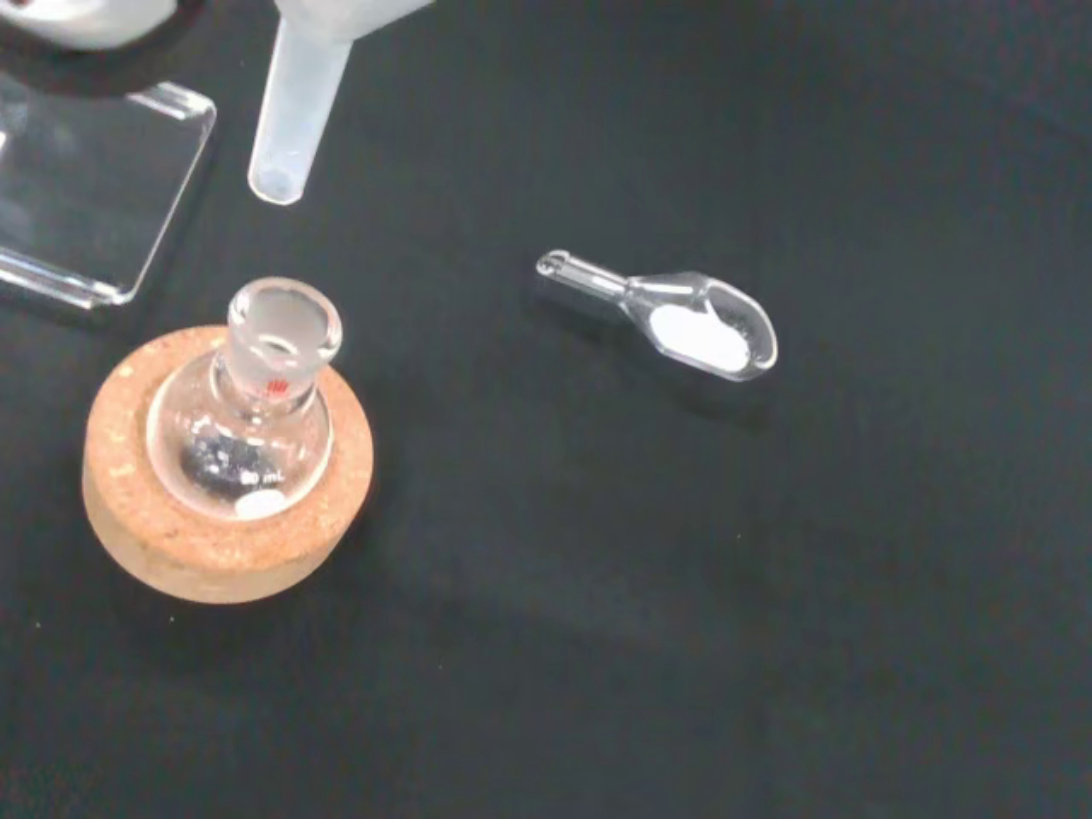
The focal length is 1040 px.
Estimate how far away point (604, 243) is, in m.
0.440
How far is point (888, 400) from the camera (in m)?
0.470
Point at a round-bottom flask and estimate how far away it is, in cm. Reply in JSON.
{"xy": [241, 434], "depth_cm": 27.7}
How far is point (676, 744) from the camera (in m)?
0.345
